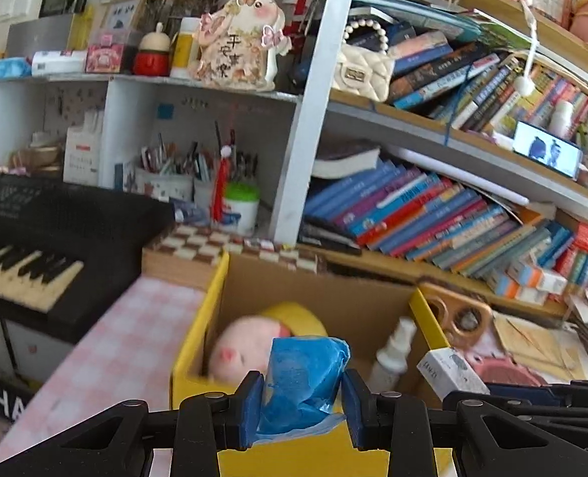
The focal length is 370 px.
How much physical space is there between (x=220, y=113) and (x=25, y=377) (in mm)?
1046

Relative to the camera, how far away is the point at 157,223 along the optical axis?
63.8cm

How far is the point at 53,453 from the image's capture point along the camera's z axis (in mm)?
57

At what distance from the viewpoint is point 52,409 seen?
0.283 metres

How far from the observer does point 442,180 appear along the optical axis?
71.1 cm

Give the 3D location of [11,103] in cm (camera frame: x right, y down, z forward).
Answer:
(-75.7, -39.6, 74.9)

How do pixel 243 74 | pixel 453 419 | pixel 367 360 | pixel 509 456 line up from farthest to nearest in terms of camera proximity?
pixel 243 74, pixel 367 360, pixel 453 419, pixel 509 456

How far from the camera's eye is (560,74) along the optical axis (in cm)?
59.1

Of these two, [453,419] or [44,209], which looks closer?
[453,419]

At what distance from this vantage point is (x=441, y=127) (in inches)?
23.70

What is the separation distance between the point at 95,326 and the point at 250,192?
429mm

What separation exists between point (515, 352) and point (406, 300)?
310mm

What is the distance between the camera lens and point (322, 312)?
0.445 m

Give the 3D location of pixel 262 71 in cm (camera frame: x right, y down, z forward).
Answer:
(-5.3, -27.6, 57.1)

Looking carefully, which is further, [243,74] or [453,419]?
[243,74]

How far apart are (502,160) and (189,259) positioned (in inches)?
26.03

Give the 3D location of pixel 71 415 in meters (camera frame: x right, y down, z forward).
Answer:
(-0.219, 0.162, 0.285)

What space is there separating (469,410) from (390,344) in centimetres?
28.5

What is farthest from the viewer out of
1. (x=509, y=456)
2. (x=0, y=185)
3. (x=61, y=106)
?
(x=61, y=106)

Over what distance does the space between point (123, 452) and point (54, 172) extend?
953 millimetres

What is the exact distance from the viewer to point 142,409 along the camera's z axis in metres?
0.084

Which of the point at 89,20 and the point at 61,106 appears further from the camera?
the point at 61,106

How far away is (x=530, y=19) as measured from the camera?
496 mm
